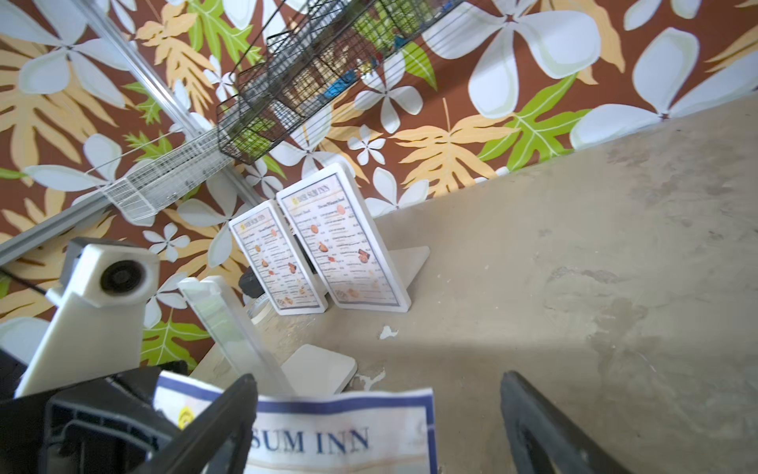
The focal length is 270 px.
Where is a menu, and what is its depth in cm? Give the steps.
Pixel: (264, 242)
Edges: (248, 211), (303, 308)
Size in the image = sqrt((303 - 248)^2 + (308 - 211)^2) = 112 px
Actual size ≈ 20.5 cm
Distance = focal length * actual size / size in the image = 270 * 20.5 / 112 = 49.4 cm
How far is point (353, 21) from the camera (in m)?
0.469
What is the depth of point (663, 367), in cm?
20.1
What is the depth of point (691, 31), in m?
0.348
